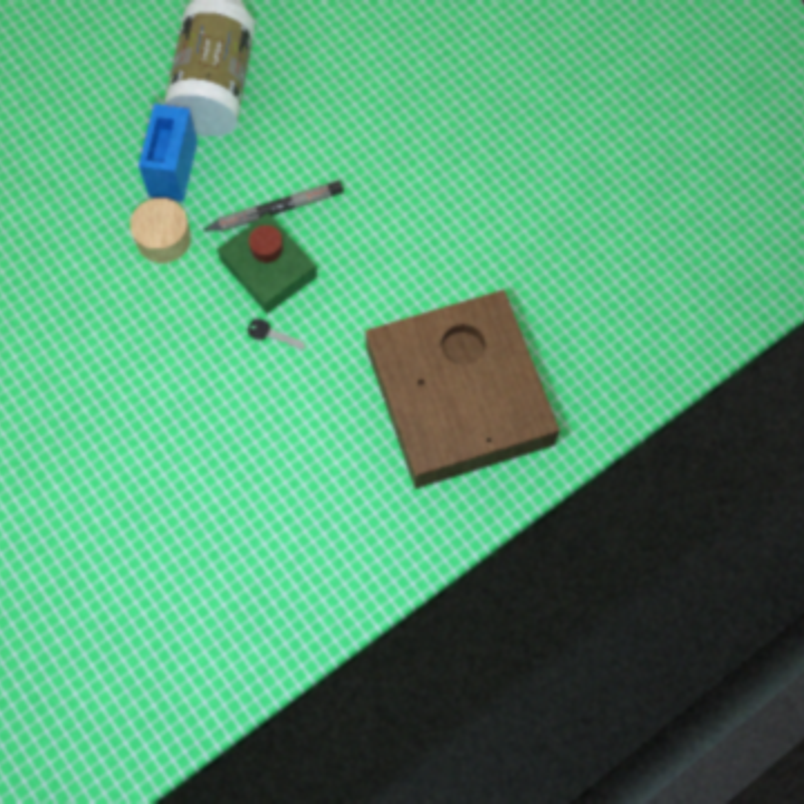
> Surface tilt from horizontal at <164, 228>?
0°
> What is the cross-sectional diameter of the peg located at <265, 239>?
1 inch
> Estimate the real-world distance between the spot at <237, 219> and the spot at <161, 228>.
3 inches
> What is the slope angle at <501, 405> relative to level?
0°
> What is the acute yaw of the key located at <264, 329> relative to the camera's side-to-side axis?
23°
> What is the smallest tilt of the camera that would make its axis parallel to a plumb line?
21°
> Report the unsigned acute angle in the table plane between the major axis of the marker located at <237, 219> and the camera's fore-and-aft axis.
68°
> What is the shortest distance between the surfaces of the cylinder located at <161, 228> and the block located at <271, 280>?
1 inch
